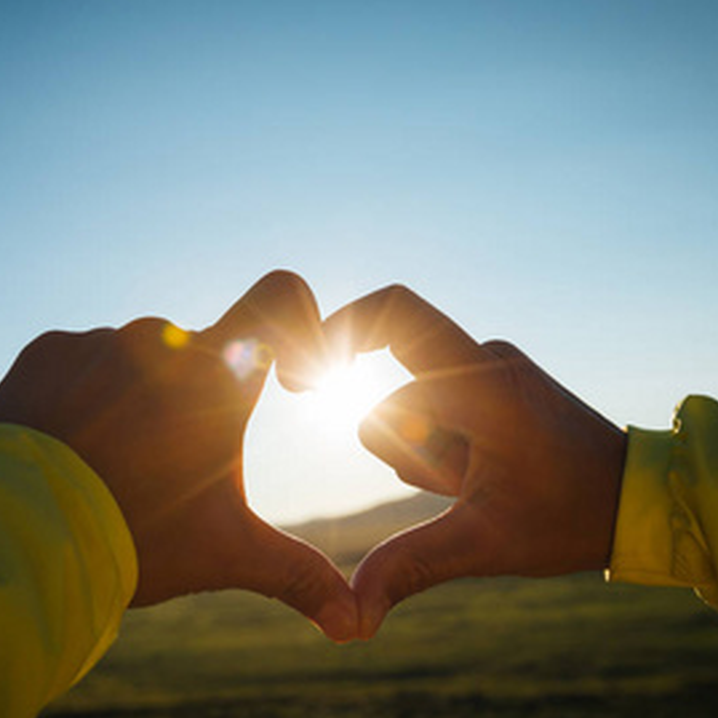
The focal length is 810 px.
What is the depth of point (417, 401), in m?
0.504
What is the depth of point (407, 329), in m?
0.505
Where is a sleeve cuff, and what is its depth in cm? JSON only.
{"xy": [655, 521], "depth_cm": 39.6}
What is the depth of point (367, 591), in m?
0.466
